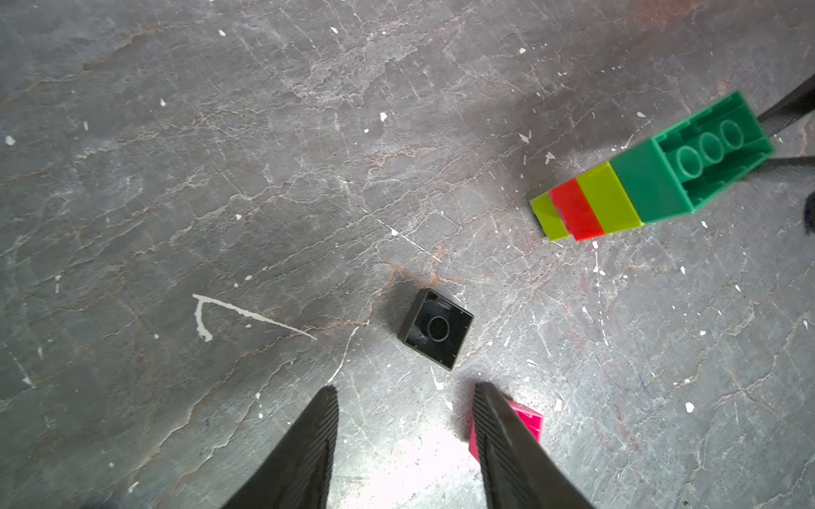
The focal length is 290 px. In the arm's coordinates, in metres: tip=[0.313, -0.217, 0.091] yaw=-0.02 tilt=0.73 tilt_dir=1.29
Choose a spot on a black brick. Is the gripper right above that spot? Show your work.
Black brick: pixel (437, 327)
Spot straight below the gripper: (377, 366)
Error right in the picture ≈ 0.031 m
Error up in the picture ≈ 0.021 m
Picture right, in the arm's axes = (cos(yaw), sin(yaw)) = (cos(-0.02), sin(-0.02)) = (1.000, -0.020)
Picture up, in the arm's axes = (-sin(yaw), cos(yaw)) = (0.020, 1.000)
Move = error right × picture right + error up × picture up = 0.031 × (1.000, -0.020) + 0.021 × (0.020, 1.000) = (0.031, 0.020) m
New position = tip + move = (0.313, -0.217) + (0.031, 0.020) = (0.344, -0.197) m
Distance to move = √(0.031² + 0.020²) = 0.037 m
Lined up (within 0.02 m)? 0.037 ≥ 0.02, so no
